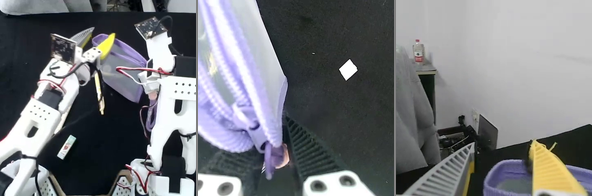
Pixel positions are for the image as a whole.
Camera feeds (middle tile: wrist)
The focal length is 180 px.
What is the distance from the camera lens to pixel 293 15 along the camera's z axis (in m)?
0.255

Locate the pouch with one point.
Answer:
(241, 81)

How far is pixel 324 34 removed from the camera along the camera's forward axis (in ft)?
0.875

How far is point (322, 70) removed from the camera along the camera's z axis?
0.275 metres

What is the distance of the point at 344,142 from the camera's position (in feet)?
0.978

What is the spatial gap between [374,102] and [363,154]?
0.086 meters

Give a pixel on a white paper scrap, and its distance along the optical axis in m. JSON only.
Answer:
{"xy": [347, 69], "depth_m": 0.281}

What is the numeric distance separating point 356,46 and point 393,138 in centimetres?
16.0

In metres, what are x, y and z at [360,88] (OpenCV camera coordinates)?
(0.098, -0.014, 0.289)

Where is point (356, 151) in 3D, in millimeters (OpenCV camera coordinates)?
(97, 85, 304)

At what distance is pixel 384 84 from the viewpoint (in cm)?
29.2

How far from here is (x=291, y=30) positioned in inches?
10.17

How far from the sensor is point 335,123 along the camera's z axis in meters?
0.292

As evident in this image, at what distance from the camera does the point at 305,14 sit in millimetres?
257

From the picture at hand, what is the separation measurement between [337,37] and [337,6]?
4.0cm

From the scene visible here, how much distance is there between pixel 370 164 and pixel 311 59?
0.645 feet
